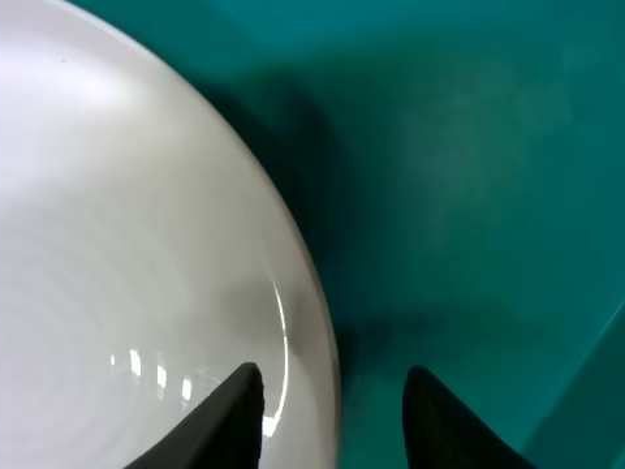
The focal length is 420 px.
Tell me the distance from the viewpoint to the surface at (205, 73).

~4.2 inches

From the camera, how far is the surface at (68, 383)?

~4.7 inches

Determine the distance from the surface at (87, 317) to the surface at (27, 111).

~2.1 inches

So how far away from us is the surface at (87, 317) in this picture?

~4.6 inches

